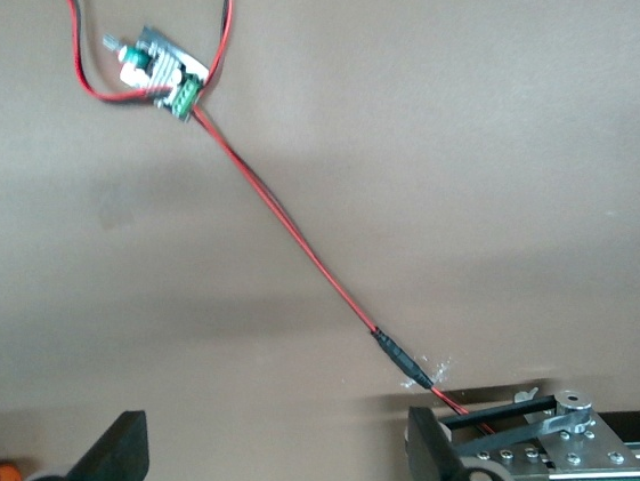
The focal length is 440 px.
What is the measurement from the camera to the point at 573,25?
266 millimetres

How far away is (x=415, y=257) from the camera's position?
303 millimetres

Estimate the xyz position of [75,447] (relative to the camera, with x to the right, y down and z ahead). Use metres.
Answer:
(-0.202, 0.171, 0.353)

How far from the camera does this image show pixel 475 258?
301 millimetres

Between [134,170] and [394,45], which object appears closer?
[394,45]

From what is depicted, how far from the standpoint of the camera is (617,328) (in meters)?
0.309

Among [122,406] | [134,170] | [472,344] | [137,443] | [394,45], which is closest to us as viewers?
[137,443]

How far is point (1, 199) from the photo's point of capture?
11.98 inches

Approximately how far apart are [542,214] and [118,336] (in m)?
0.313

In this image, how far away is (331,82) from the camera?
278 mm

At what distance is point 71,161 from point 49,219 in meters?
0.046

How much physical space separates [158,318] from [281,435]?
133mm

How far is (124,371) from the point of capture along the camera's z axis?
33.4 cm

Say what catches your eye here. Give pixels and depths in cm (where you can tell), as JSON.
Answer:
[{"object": "red-and-black wire", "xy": [286, 223]}, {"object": "small controller board", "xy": [162, 69], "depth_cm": 27.2}]

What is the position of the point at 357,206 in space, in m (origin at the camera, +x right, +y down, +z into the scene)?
(0.025, -0.023, 0.296)

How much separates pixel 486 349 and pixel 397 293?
0.077 m

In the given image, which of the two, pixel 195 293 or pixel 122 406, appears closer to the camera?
pixel 195 293

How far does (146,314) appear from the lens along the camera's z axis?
1.055ft
